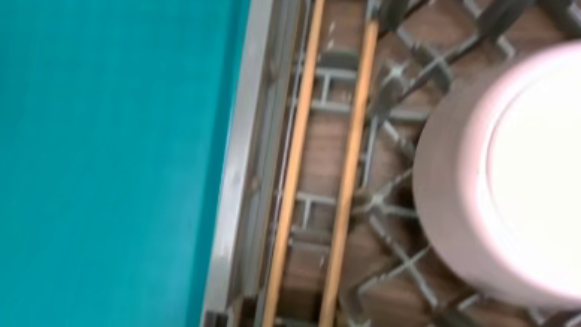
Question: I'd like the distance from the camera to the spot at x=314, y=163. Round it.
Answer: The spot at x=314, y=163 sits about 29 centimeters away.

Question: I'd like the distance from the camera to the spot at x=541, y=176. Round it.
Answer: The spot at x=541, y=176 sits about 19 centimeters away.

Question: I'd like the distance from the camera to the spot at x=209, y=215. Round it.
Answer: The spot at x=209, y=215 sits about 29 centimeters away.

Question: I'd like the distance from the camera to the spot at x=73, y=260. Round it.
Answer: The spot at x=73, y=260 sits about 29 centimeters away.

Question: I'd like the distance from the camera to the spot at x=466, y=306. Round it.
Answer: The spot at x=466, y=306 sits about 27 centimeters away.

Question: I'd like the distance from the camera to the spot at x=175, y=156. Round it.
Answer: The spot at x=175, y=156 sits about 30 centimeters away.

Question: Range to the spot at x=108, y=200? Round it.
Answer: Maybe 30 centimeters.

